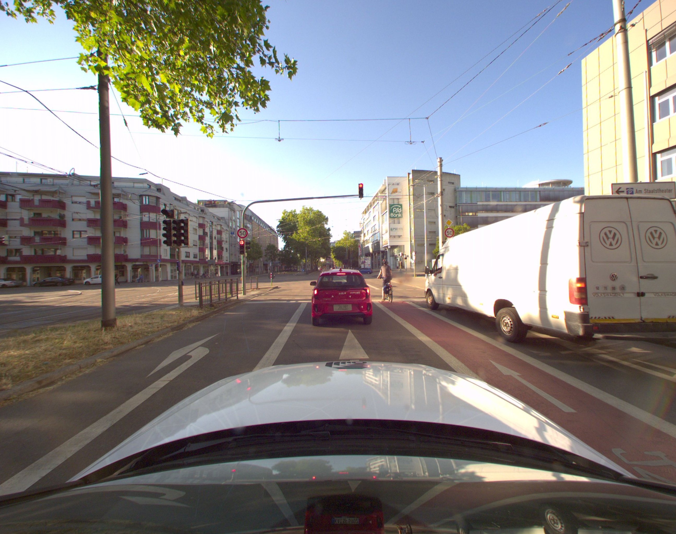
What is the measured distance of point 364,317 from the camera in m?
6.60

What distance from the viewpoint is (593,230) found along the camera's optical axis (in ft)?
12.7

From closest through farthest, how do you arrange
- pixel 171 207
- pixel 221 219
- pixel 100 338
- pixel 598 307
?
1. pixel 598 307
2. pixel 100 338
3. pixel 171 207
4. pixel 221 219

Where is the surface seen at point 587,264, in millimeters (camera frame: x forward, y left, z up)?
(3802, -3677, 10)

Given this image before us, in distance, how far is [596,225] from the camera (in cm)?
388

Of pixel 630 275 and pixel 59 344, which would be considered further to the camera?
pixel 59 344

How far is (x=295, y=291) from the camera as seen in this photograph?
16.5 metres

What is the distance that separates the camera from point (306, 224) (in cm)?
6489

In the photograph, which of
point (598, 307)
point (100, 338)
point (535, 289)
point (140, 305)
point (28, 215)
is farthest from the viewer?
point (28, 215)

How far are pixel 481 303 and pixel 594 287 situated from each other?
2.39 m

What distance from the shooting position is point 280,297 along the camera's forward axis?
42.9 ft

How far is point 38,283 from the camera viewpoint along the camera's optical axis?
37424 millimetres

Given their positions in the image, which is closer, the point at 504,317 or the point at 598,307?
the point at 598,307

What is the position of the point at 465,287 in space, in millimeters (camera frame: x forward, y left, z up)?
(6748, -3281, -572)

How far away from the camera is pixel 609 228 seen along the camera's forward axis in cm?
385

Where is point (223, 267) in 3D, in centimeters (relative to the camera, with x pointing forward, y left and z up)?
(7484, 3513, -70)

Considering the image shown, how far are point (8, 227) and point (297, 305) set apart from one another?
57322mm

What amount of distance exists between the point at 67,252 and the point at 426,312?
56356 millimetres

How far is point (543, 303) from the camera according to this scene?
4272mm

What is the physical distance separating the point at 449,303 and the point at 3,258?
61591 mm

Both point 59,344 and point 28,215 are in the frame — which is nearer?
point 59,344

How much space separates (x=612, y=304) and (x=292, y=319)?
6.72 metres

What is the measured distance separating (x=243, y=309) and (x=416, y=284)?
1464 cm
